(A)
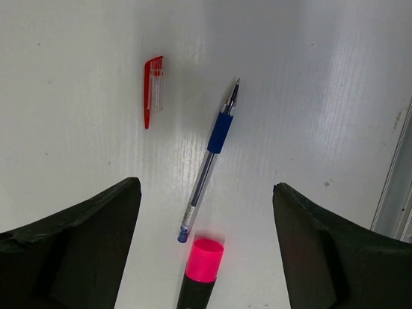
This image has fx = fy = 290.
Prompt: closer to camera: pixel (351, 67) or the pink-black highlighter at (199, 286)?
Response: Pixel (351, 67).

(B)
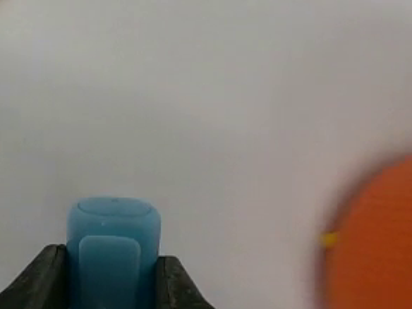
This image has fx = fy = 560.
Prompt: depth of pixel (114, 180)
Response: About 26.3 cm.

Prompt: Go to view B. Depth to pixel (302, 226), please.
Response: About 30.7 cm.

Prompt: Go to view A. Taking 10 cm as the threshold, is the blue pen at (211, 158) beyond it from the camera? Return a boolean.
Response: True

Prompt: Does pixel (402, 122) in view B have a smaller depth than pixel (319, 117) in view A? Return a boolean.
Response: False

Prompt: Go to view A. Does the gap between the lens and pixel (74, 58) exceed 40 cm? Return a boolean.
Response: False

